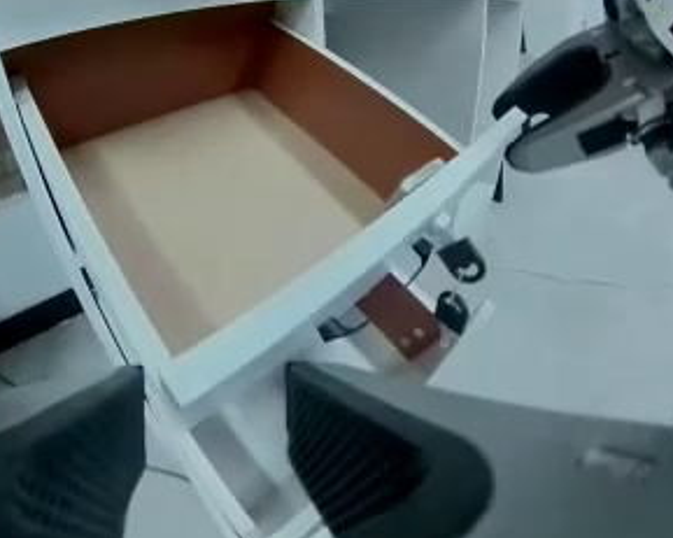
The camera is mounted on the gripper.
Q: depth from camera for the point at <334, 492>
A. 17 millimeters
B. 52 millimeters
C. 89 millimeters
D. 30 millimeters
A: C
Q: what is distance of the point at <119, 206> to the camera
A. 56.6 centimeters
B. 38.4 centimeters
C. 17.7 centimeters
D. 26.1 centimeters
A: D
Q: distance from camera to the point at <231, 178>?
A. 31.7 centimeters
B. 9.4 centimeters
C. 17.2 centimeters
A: A
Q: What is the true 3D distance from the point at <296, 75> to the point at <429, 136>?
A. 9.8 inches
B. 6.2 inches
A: B
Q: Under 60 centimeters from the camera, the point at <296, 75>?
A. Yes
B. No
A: A
